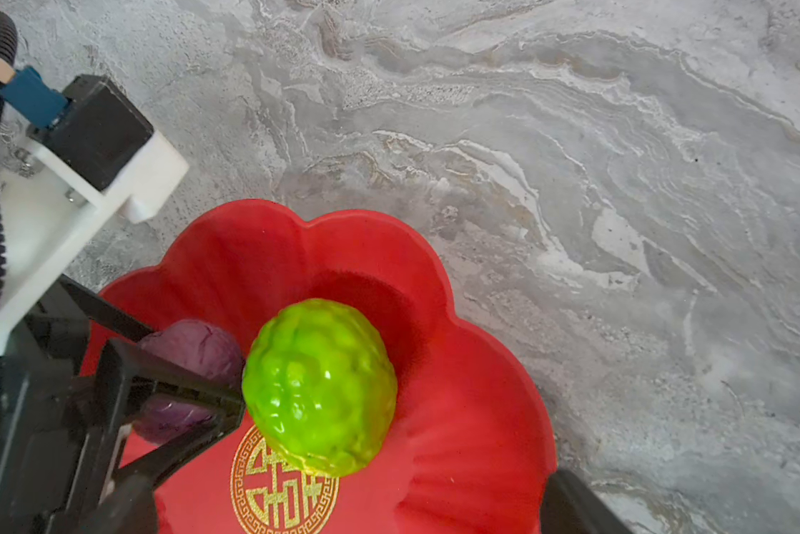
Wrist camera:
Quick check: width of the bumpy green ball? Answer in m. Approx. 0.066 m.
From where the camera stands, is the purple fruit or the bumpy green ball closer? The bumpy green ball.
